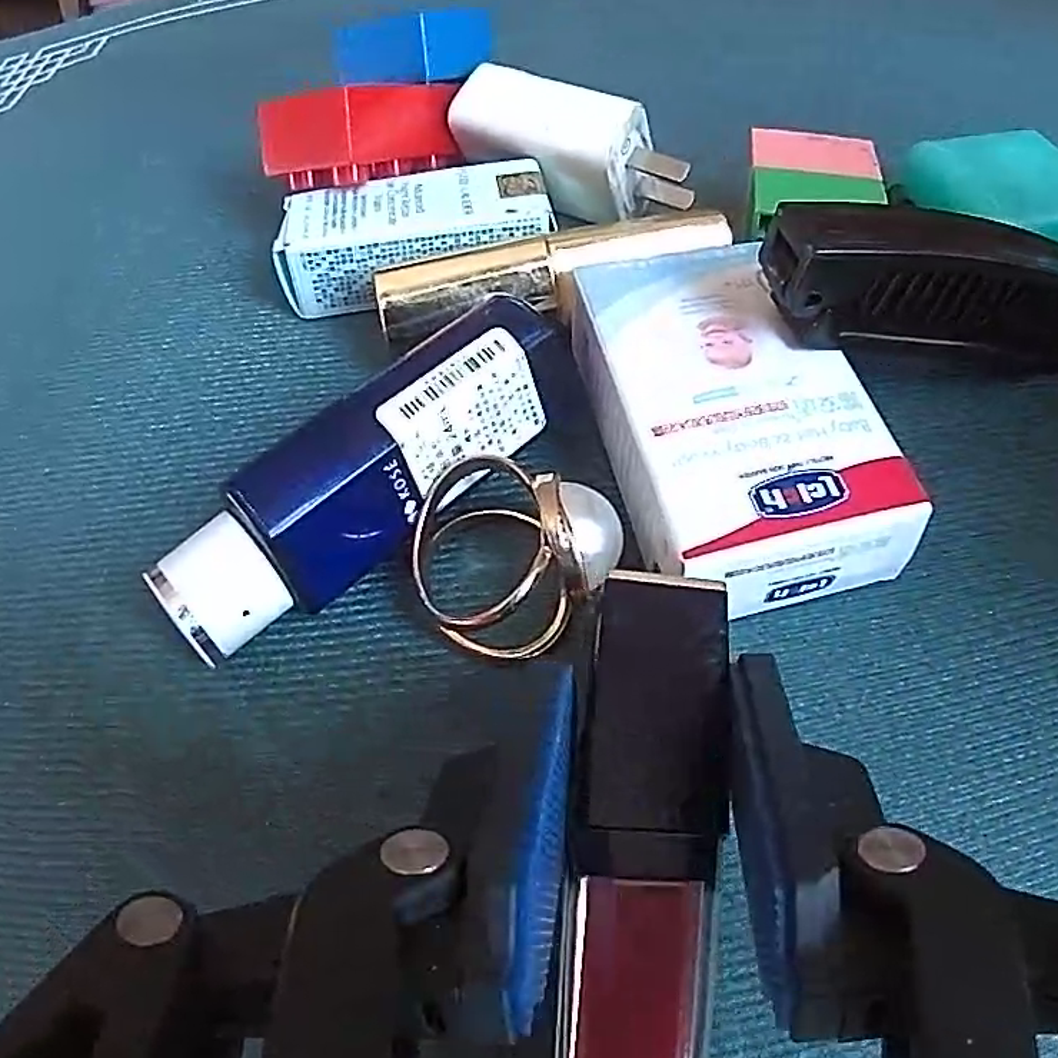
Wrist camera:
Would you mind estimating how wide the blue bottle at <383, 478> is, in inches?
1.1

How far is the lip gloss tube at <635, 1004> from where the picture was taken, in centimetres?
9.0

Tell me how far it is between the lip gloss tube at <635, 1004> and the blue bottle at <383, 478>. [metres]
0.093

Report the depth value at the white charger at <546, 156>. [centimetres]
20.7

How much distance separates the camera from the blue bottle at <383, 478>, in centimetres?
14.5

